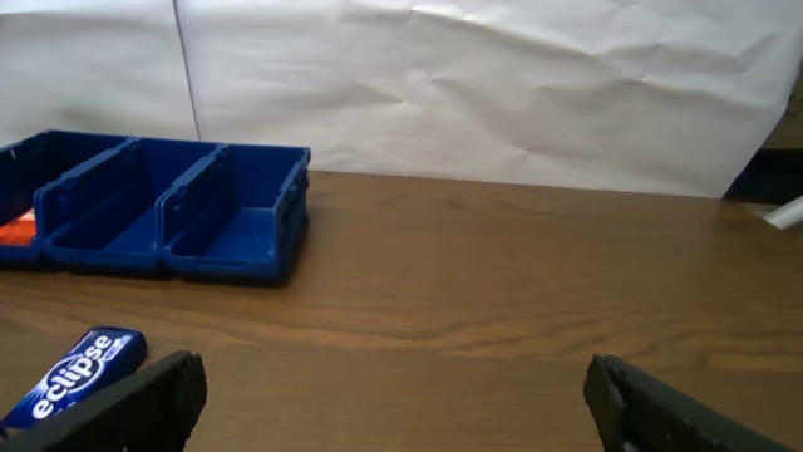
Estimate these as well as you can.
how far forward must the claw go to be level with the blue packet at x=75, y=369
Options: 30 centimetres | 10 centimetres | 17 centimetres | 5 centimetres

10 centimetres

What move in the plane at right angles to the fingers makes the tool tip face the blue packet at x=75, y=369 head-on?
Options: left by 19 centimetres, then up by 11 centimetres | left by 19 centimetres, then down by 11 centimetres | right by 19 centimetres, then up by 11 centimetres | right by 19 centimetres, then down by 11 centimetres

left by 19 centimetres, then down by 11 centimetres

